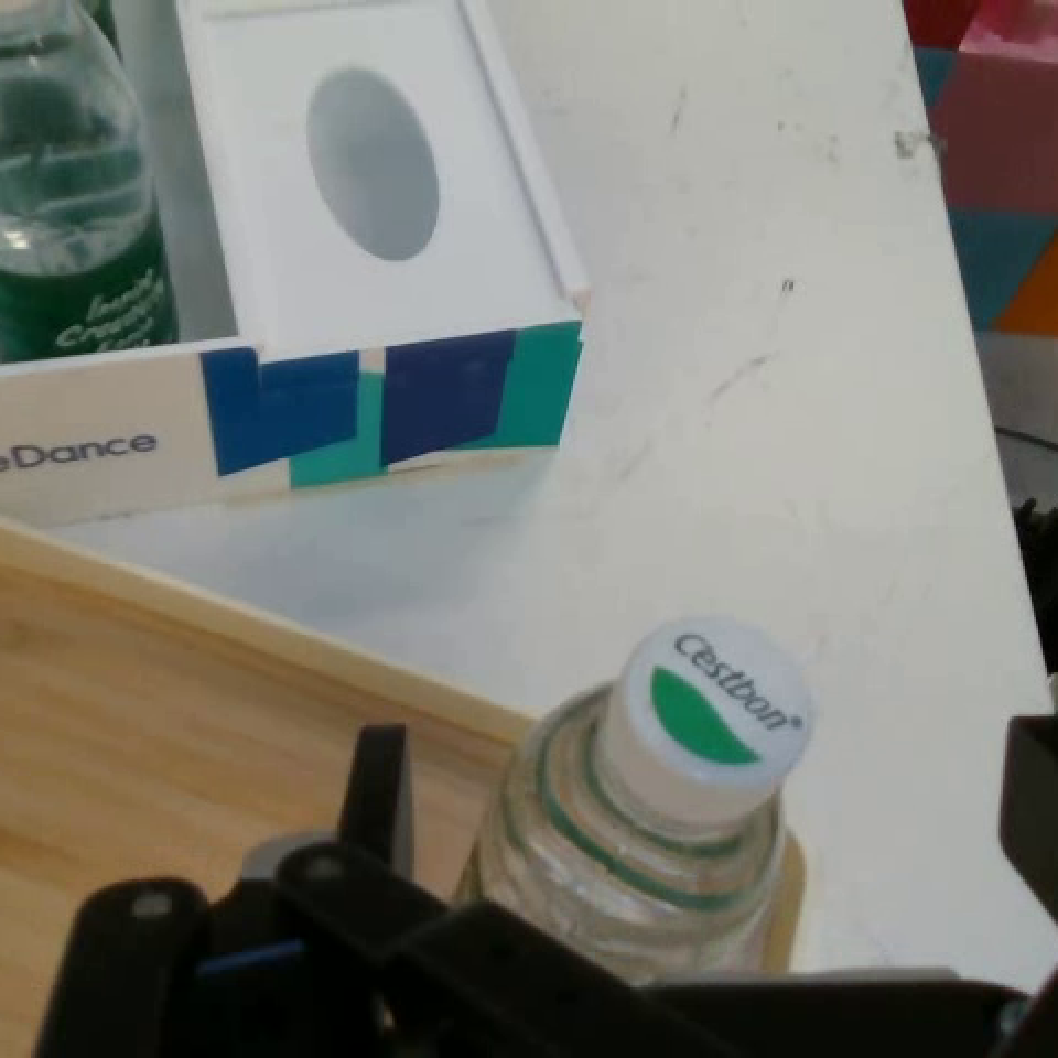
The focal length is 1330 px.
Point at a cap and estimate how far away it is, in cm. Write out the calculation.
Pixel: (710, 715)
Edge pixels: (656, 809), (760, 632)
Apparent size = √((760 − 656)² + (809 − 632)²) = 205 px
True size ≈ 3.5 cm
Distance from the camera = focal length × true size ÷ apparent size = 1330 × 3.5 ÷ 205 = 22.7 cm
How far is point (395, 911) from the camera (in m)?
0.122
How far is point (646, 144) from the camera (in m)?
0.555
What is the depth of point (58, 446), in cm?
40.9
